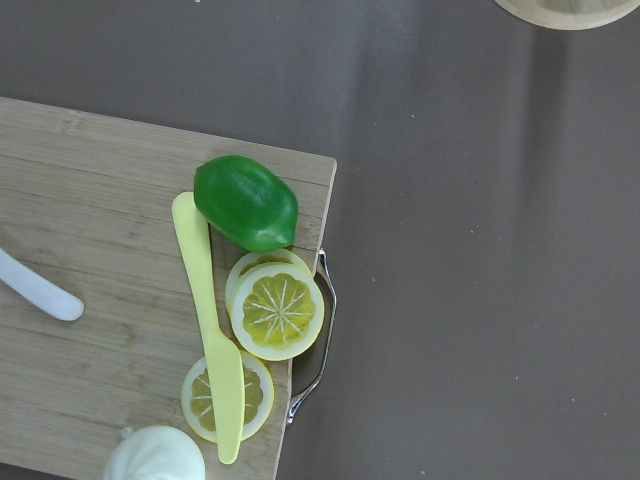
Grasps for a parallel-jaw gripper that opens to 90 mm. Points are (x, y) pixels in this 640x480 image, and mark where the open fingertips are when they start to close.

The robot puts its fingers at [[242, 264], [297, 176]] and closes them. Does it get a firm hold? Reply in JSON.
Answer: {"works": true}

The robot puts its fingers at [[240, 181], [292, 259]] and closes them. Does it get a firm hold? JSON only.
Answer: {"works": false, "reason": "finger_hits_object"}

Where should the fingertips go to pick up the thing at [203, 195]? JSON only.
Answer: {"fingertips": [[216, 249], [284, 164]]}

